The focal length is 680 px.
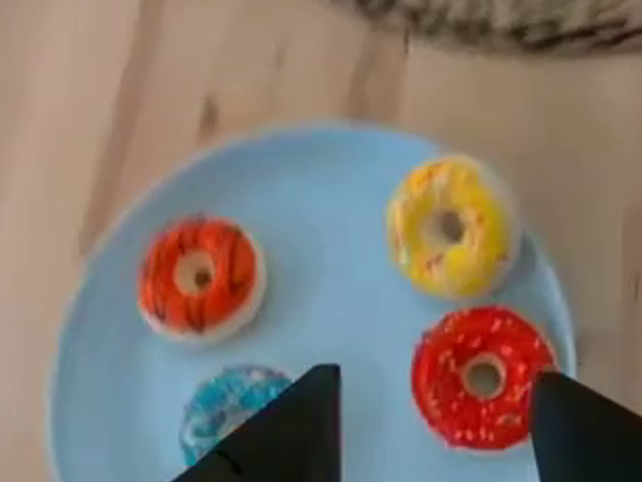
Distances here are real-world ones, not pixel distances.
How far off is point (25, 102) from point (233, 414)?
19.0 cm

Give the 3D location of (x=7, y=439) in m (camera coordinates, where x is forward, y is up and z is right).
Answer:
(0.279, -0.081, -0.126)

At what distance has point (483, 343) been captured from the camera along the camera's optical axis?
0.224 m

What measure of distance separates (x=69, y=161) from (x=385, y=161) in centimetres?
14.9

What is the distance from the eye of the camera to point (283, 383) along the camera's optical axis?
0.243m

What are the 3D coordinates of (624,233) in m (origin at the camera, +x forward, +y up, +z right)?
(0.241, 0.003, 0.113)

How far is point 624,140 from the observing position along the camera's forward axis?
0.253m

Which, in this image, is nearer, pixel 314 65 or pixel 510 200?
pixel 510 200

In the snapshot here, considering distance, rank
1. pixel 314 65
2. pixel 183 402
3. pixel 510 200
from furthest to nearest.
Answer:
pixel 314 65 > pixel 183 402 > pixel 510 200

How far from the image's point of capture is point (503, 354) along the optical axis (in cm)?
22.1

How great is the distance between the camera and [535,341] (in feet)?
0.718

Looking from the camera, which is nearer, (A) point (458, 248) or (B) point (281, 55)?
(A) point (458, 248)

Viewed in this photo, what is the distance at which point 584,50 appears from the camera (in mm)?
268

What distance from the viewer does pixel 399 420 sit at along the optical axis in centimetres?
23.7

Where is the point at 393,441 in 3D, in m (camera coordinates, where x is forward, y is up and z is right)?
(0.236, -0.072, 0.026)

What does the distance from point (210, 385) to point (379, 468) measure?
0.068m

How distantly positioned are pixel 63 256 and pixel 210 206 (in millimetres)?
72

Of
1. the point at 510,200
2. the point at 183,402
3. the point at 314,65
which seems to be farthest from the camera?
the point at 314,65

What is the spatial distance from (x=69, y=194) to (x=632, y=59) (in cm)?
24.5

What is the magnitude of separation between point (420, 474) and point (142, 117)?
0.197m

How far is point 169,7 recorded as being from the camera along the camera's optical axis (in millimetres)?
331

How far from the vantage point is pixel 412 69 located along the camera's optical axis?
28.7cm
